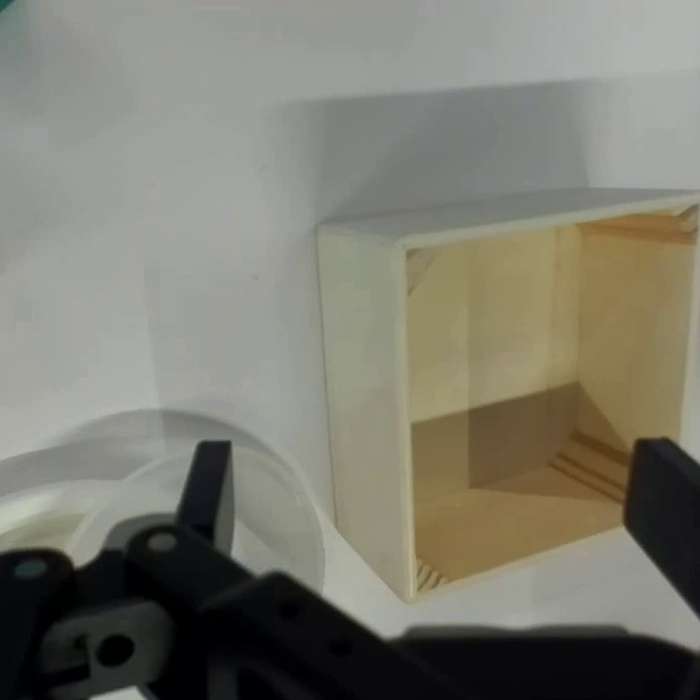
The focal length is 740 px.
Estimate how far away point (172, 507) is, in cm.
26.5
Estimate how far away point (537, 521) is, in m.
0.310
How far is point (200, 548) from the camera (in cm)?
11.5
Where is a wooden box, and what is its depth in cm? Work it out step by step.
Position in the image: (512, 303)
Edges: (328, 405), (684, 381)
Apparent size = √((684 − 328)² + (405 − 381)²) = 357 px
Real size ≈ 14.4 cm
Depth = focal length × real size / apparent size = 740 × 14.4 / 357 = 29.8 cm
